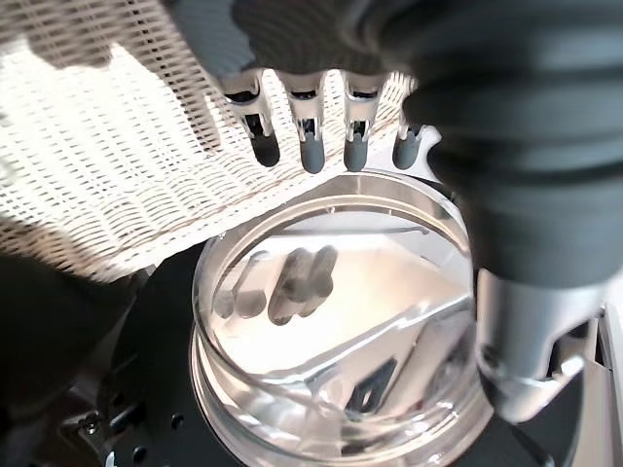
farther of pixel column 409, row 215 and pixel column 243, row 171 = Pixel column 409, row 215.
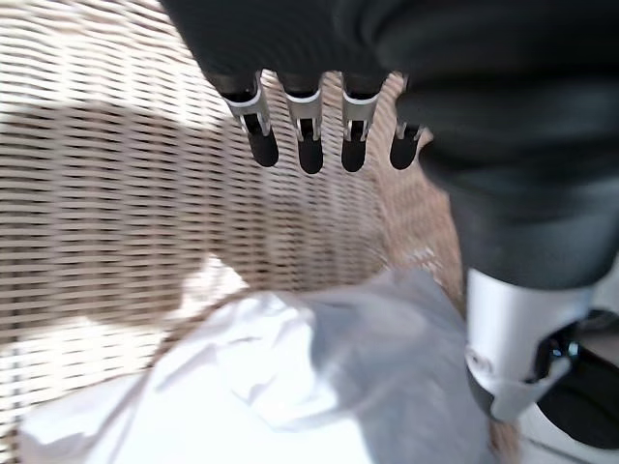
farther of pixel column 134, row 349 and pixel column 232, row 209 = Pixel column 232, row 209.
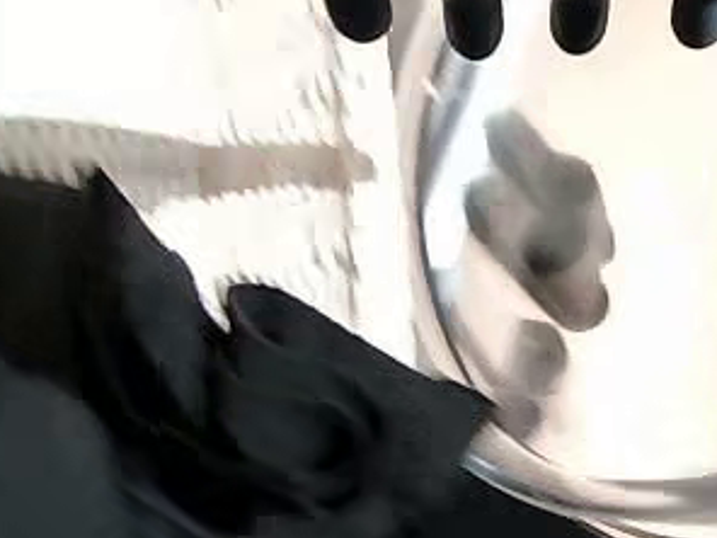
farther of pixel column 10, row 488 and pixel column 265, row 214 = Pixel column 265, row 214.
